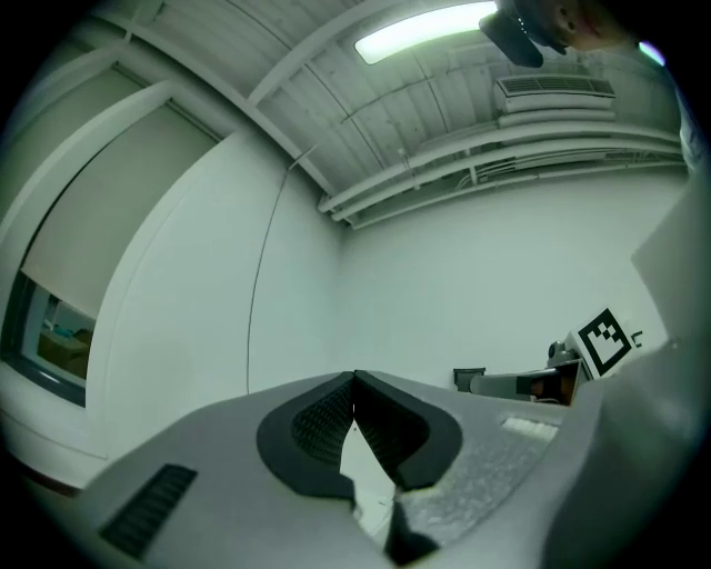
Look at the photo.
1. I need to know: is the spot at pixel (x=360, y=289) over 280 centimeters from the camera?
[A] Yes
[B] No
[B] No
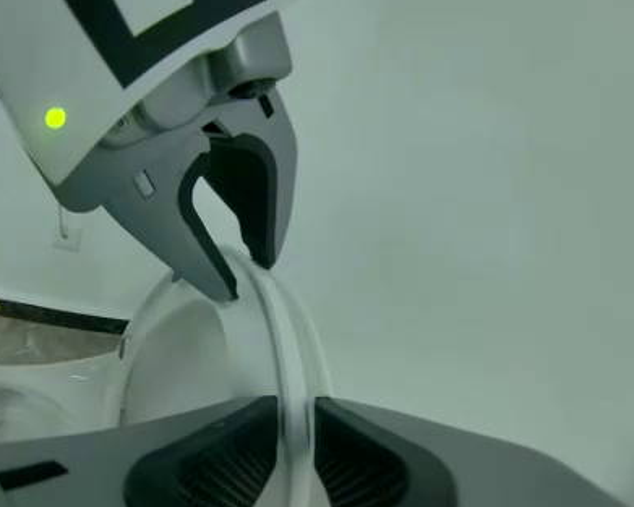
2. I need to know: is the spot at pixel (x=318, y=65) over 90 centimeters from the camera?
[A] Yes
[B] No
[B] No
